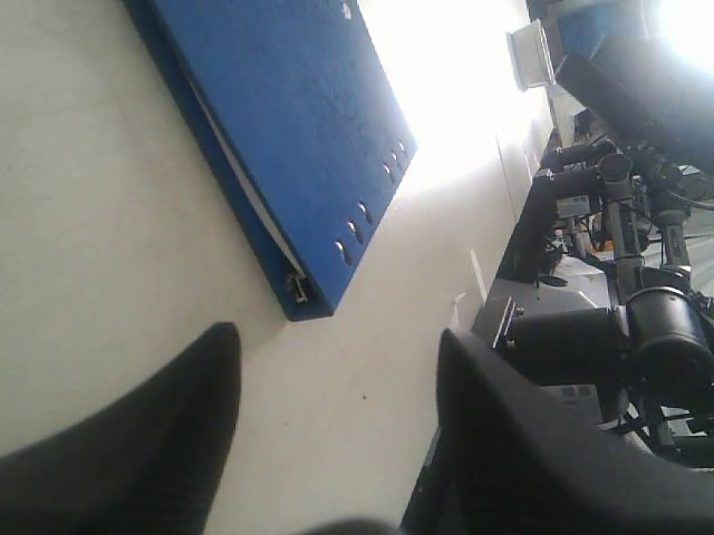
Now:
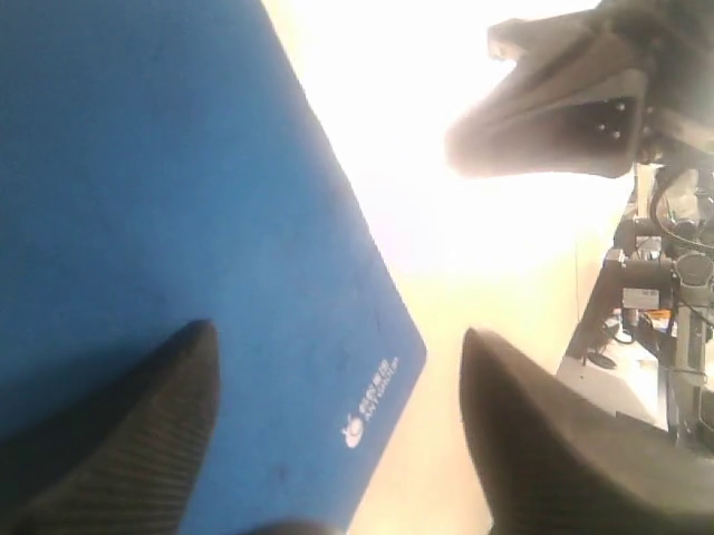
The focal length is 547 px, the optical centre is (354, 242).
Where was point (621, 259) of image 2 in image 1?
[549, 174]
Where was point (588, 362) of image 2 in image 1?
[541, 284]
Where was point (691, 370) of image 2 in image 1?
[629, 255]
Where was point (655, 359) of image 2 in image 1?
[601, 271]
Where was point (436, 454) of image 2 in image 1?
[387, 275]
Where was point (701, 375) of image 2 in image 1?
[638, 257]
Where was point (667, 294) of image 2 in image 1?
[596, 196]
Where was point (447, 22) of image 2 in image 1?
out of view
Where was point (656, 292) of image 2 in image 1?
[586, 197]
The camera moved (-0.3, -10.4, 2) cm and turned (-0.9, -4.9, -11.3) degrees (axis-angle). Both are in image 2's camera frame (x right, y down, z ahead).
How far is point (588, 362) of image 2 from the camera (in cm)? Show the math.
In image 1: (541, 284)
Lens distortion: small
Without the rotation = (541, 284) rotated by (0.9, 4.9, 11.3) degrees = (583, 318)
Shift in y = 318 - 362 = -44 px
Pixels from centre = 318 - 242 = 76 px
Depth = (focal length × move down - pixels from centre × move ahead) / shift = (547 × (-10.4) - 76 × 2) / (-44) = (-5688.8 - 152) / (-44) = -5840.8 / (-44) = 132.7 cm
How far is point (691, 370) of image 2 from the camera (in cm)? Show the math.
In image 1: (629, 255)
Lens distortion: small
Without the rotation = (629, 255) rotated by (0.9, 4.9, 11.3) degrees = (682, 308)
Shift in y = 308 - 370 = -62 px
Pixels from centre = 308 - 242 = 66 px
Depth = (focal length × move down - pixels from centre × move ahead) / shift = (547 × (-10.4) - 66 × 2) / (-62) = (-5688.8 - 132) / (-62) = -5820.8 / (-62) = 93.9 cm
